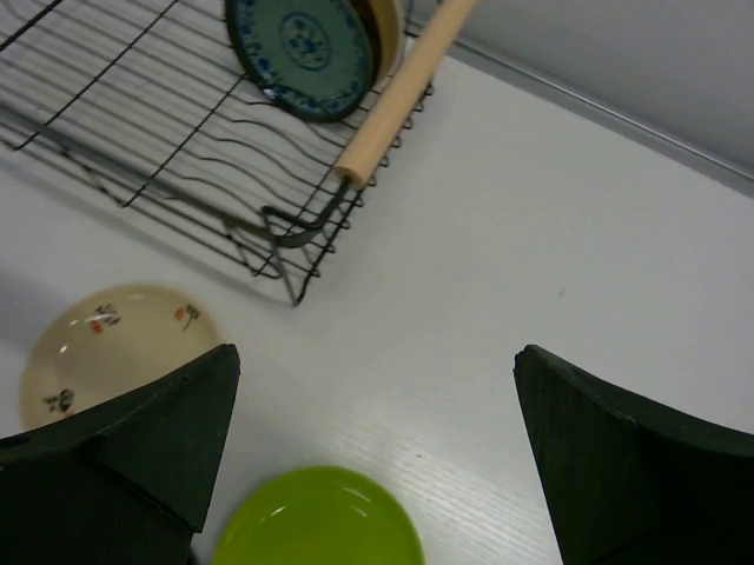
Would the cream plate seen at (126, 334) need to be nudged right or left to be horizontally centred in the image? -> Right.
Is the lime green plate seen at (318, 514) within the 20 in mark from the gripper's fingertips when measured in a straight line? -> Yes.
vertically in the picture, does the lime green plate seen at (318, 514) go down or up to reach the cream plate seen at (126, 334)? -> Up.
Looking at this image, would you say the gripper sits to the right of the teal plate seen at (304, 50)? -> Yes.
